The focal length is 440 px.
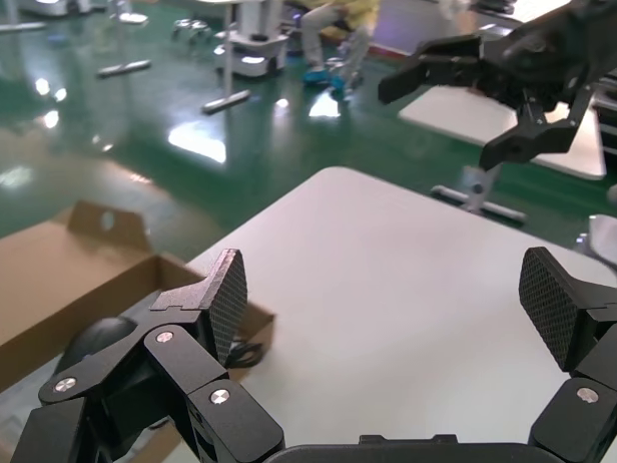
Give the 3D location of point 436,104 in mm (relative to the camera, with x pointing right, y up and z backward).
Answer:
(408, 404, -1353)

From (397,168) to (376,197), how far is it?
6.103ft

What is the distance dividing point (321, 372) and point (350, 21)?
11.099 ft

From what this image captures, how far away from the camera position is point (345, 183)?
34.15 inches

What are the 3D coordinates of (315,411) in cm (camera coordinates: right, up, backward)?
(0.8, -19.0, -45.9)

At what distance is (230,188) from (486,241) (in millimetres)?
1642

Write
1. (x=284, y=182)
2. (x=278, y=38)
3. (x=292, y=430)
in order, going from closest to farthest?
(x=292, y=430) < (x=284, y=182) < (x=278, y=38)

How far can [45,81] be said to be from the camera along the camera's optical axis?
3.162m

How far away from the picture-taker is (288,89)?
356.1 cm

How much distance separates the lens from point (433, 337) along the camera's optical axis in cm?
55.9

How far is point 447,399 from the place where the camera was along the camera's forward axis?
1.584 ft

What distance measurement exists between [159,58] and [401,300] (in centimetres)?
372.6

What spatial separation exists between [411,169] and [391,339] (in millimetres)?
2200

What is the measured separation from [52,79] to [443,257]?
11.062 ft

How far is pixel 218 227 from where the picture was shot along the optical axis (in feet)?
6.336

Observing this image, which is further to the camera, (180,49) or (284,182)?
(180,49)

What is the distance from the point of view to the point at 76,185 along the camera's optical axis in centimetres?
209.9

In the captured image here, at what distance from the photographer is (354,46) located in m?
3.371

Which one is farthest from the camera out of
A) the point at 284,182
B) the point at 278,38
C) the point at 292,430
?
the point at 278,38

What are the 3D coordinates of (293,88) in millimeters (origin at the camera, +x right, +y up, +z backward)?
(-109, 1163, -3580)

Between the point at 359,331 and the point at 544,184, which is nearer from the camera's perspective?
the point at 359,331

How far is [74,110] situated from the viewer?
281.3 centimetres

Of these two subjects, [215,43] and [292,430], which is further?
[215,43]
